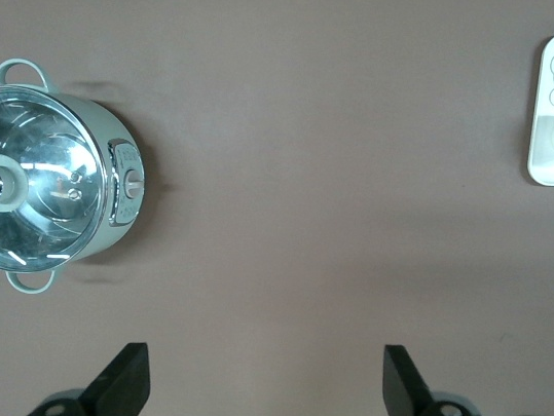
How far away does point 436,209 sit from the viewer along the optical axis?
2.019ft

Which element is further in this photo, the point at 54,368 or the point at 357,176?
the point at 54,368

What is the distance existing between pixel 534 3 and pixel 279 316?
61.3cm

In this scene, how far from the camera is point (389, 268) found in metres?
0.632

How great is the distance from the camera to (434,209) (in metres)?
0.615

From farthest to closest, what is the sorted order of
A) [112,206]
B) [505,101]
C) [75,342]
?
[75,342] > [505,101] > [112,206]

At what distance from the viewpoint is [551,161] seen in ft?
1.918

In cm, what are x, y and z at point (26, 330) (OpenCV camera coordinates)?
(-43.5, 21.3, 69.8)

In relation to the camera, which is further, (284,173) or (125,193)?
(284,173)

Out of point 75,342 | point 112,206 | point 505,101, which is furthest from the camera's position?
point 75,342

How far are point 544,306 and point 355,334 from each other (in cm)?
30.7

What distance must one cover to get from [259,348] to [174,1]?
1.862 ft

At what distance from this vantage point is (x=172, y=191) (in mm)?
647

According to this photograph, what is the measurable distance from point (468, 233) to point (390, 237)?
12.3 centimetres

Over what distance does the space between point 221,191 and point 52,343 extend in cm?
40.4

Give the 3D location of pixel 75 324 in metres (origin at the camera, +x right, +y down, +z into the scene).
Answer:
(-0.346, 0.200, 0.689)

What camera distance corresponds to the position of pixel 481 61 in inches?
23.00

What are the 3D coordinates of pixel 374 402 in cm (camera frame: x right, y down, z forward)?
(16.6, 33.1, 66.1)

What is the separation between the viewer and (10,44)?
640 mm

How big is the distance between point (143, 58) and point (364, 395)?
657mm

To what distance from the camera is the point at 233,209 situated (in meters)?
0.643

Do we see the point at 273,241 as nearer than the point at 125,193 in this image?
No

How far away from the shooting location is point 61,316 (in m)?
0.690
